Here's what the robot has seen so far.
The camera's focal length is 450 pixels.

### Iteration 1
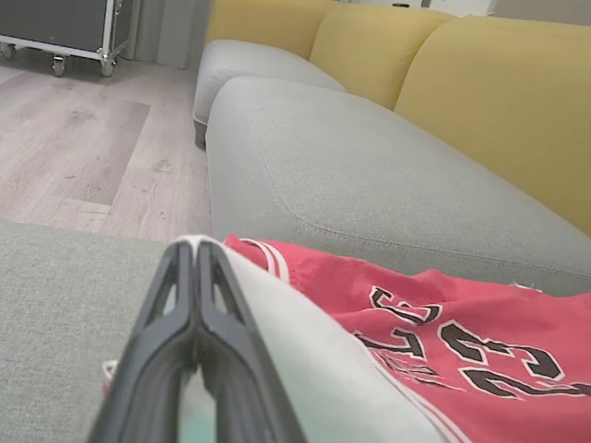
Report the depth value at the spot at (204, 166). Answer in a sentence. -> The camera is 63.5 inches from the spot at (204, 166).
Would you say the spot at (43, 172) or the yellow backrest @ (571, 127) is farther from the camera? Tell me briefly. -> the spot at (43, 172)
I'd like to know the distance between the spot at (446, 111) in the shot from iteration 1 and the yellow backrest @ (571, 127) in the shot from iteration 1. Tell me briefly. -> Roughly 17.0 inches in a straight line.

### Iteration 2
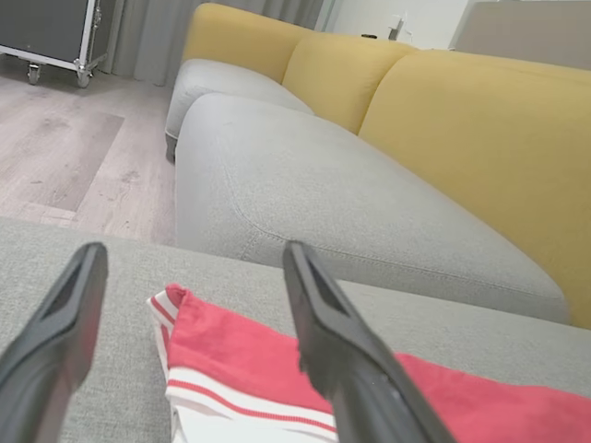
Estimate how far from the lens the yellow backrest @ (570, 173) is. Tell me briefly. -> 35.0 inches.
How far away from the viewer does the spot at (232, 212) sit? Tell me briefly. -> About 25.3 inches.
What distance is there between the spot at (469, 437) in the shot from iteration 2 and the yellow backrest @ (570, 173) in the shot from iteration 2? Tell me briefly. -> Best guess: 30.2 inches.

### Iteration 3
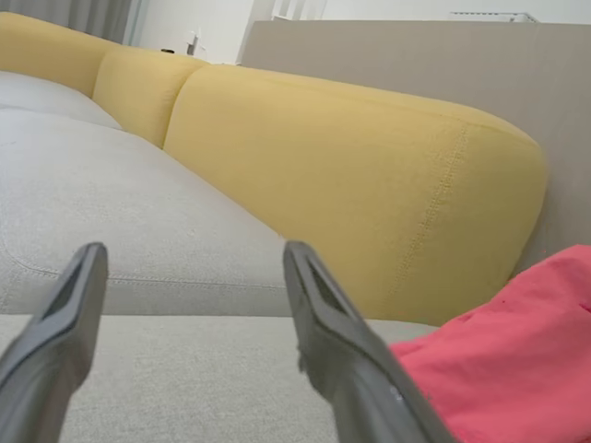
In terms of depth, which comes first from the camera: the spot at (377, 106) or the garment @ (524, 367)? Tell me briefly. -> the garment @ (524, 367)
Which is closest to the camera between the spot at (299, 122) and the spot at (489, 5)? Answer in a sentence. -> I'd say the spot at (299, 122).
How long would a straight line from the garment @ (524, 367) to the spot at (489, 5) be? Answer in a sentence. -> I'd say 51.6 inches.

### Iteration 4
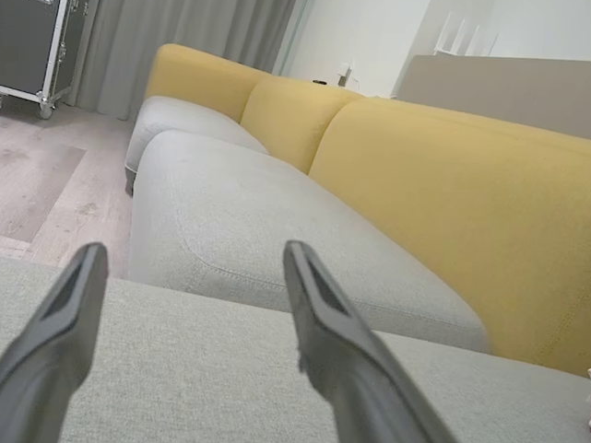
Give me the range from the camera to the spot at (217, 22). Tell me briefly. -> Roughly 133.6 inches from the viewpoint.
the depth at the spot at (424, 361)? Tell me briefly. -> About 19.0 inches from the camera.
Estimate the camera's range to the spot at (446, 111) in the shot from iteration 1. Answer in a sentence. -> It's 54.0 inches away.
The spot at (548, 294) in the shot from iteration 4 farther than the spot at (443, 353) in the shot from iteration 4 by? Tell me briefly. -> Something like 11.1 inches.
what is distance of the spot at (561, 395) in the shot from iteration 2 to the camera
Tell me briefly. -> 12.1 inches or so.
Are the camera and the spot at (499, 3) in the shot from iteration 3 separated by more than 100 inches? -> No.
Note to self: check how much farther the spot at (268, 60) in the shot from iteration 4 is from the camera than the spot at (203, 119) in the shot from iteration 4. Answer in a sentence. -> The spot at (268, 60) in the shot from iteration 4 is farther by 62.9 inches.
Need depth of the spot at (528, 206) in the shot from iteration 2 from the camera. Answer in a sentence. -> The spot at (528, 206) in the shot from iteration 2 sits about 37.3 inches away.
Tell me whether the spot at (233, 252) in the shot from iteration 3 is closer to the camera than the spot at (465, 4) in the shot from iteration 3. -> Yes.
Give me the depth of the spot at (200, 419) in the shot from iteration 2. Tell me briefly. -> Somewhere near 7.1 inches.
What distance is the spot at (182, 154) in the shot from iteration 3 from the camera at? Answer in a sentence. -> I'd estimate 56.9 inches.
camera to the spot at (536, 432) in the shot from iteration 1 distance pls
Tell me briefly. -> Depth: 9.2 inches.
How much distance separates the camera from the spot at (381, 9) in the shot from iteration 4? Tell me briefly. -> About 88.5 inches.
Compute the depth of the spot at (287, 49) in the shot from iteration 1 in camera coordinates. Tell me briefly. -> About 104.3 inches from the camera.
